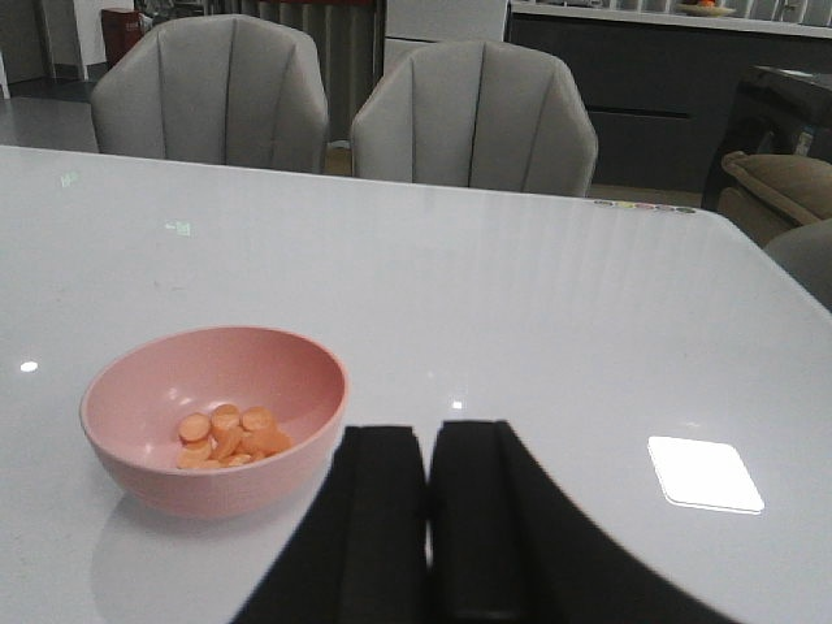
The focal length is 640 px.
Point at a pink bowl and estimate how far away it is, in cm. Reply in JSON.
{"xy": [177, 376], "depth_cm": 37.8}
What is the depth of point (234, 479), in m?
0.288
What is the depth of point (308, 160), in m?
1.297
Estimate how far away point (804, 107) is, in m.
1.725
